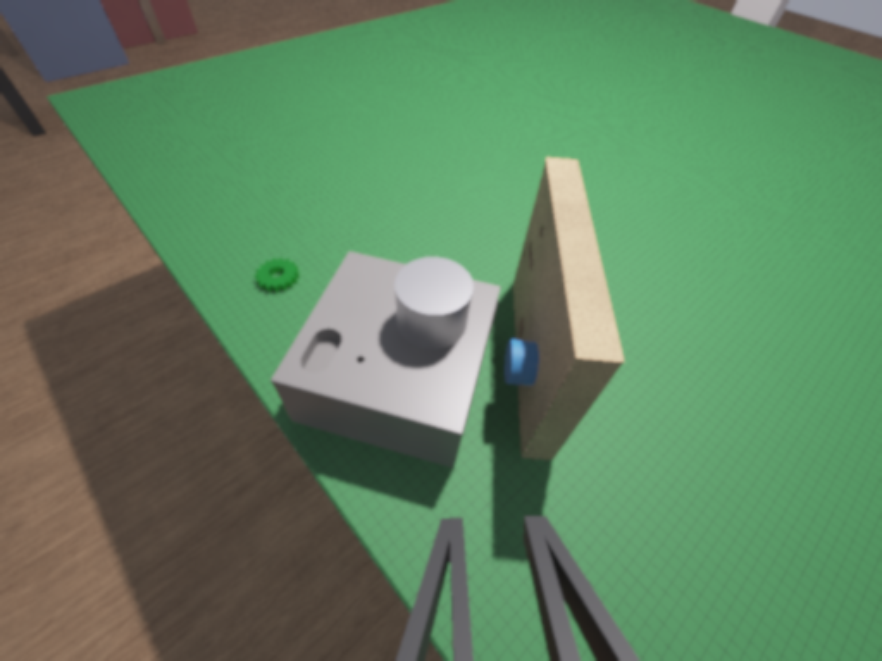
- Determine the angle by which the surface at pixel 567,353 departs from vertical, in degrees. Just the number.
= 1
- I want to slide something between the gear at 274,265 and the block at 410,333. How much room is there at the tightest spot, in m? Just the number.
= 0.066
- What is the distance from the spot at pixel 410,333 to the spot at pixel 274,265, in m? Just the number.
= 0.207
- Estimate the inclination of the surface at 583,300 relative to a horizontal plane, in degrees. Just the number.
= 0
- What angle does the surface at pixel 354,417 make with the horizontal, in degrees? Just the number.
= 90
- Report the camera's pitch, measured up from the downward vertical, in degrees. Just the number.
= 37
